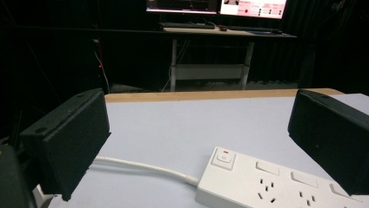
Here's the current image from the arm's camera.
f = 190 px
(1) Between the surface at x=176, y=188 and the surface at x=29, y=28, what's closest to the camera?
Solution: The surface at x=176, y=188
(2) Which has the larger depth value, the surface at x=94, y=125 or the strip near x=261, y=182?
Solution: The strip near x=261, y=182
(3) What is the depth value of the surface at x=194, y=14? I need it in cm.
Solution: Approximately 160.6 centimetres
